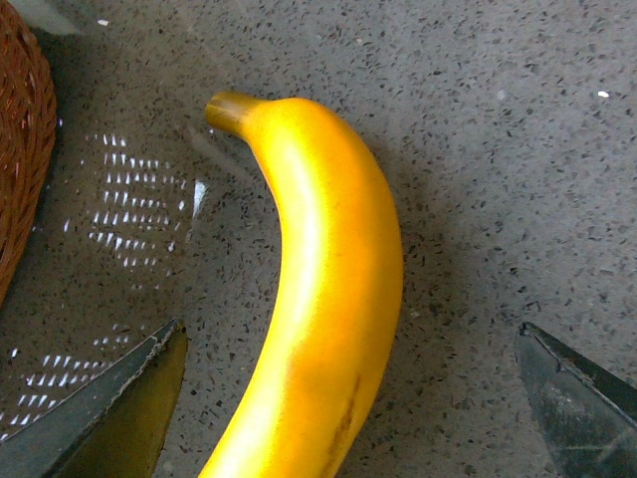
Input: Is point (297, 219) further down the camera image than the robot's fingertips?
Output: no
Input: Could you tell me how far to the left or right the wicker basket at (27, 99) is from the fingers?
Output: left 13.1 cm
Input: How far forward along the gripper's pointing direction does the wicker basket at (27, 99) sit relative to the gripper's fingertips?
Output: ~9.7 cm
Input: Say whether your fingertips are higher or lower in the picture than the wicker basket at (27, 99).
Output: lower
